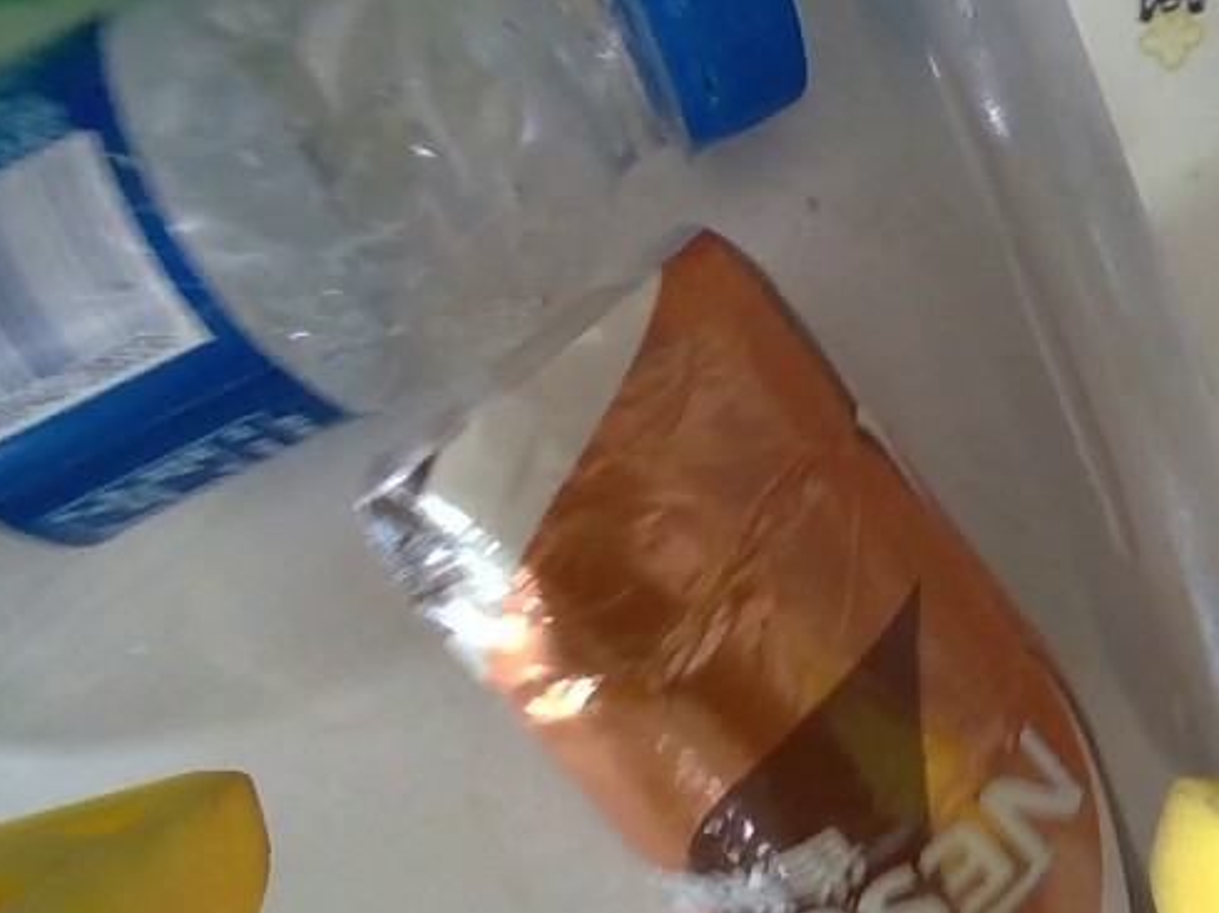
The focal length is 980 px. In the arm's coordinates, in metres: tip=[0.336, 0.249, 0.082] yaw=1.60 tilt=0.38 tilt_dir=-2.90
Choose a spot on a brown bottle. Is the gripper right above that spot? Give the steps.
Brown bottle: at (777, 725)
Spot straight below the gripper: (713, 809)
Error right in the picture ≈ 0.006 m
Error up in the picture ≈ 0.010 m
Picture right, in the arm's axes = (cos(yaw), sin(yaw)) = (cos(1.60), sin(1.60)) = (-0.029, 1.000)
Picture up, in the arm's axes = (-sin(yaw), cos(yaw)) = (-1.000, -0.029)
Move = error right × picture right + error up × picture up = 0.006 × (-0.029, 1.000) + 0.010 × (-1.000, -0.029) = (-0.010, 0.006) m
New position = tip + move = (0.336, 0.249) + (-0.010, 0.006) = (0.326, 0.255) m
Distance to move = √((-0.010)² + 0.006²) = 0.012 m
Lined up (within 0.02 m)? 0.012 < 0.02, so yes
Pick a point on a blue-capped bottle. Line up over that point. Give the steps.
Blue-capped bottle: at (354, 202)
Spot straight below the gripper: (713, 809)
Error right in the picture ≈ -0.041 m
Error up in the picture ≈ 0.062 m
Picture right, in the arm's axes = (cos(yaw), sin(yaw)) = (cos(1.60), sin(1.60)) = (-0.029, 1.000)
Picture up, in the arm's axes = (-sin(yaw), cos(yaw)) = (-1.000, -0.029)
Move = error right × picture right + error up × picture up = -0.041 × (-0.029, 1.000) + 0.062 × (-1.000, -0.029) = (-0.061, -0.043) m
New position = tip + move = (0.336, 0.249) + (-0.061, -0.043) = (0.275, 0.206) m
Distance to move = √((-0.061)² + (-0.043)²) = 0.075 m
Lined up before the move (within 0.02 m)? 0.075 ≥ 0.02, so no
